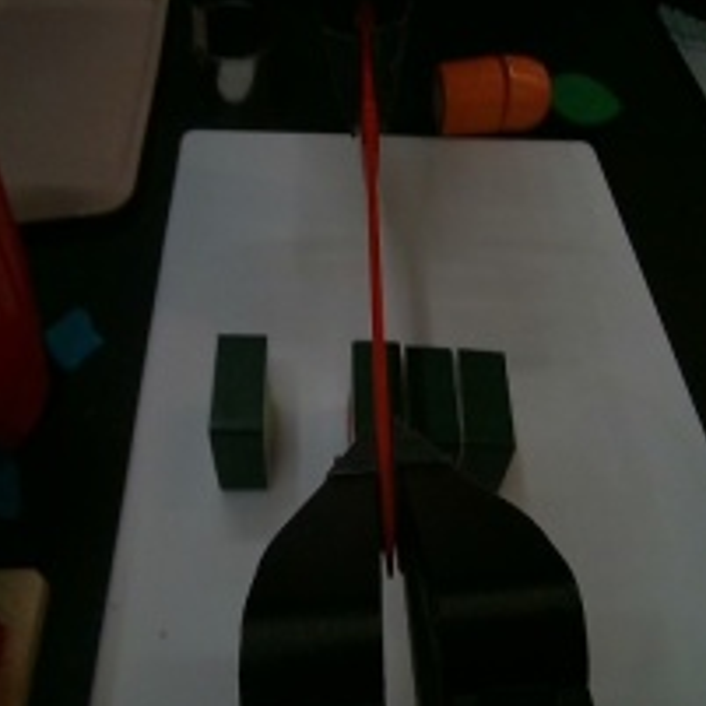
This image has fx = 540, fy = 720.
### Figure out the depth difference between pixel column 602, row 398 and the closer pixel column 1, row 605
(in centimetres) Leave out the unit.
6.4

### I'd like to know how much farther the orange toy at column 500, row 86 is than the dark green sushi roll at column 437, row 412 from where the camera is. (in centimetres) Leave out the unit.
12.7

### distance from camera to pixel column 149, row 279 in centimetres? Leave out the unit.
29.0

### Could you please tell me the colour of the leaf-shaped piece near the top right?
The leaf-shaped piece is green.

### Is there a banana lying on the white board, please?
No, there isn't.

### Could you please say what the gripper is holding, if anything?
A thin red object, seen edge-on.

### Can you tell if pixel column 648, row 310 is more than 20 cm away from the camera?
Yes

